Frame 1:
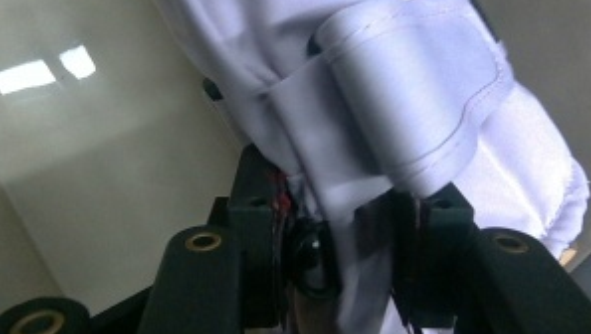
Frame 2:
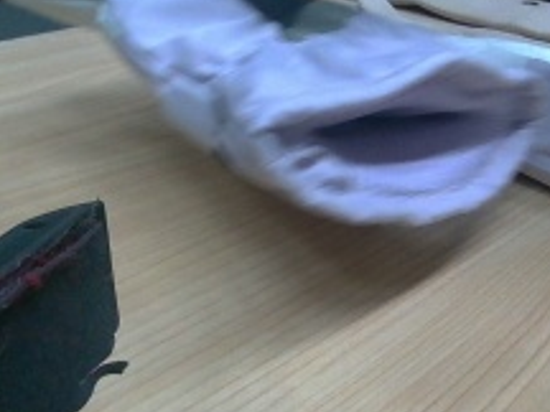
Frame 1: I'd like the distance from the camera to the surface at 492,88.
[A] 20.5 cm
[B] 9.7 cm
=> B
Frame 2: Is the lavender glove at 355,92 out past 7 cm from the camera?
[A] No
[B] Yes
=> B
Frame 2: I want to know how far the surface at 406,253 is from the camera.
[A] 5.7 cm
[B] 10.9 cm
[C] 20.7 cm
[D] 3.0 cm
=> C
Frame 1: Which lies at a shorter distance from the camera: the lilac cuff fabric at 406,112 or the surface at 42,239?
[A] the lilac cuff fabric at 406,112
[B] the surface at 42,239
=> A
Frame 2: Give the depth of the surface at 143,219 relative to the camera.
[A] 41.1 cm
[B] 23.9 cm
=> B
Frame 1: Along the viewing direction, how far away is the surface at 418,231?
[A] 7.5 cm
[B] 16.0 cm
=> A
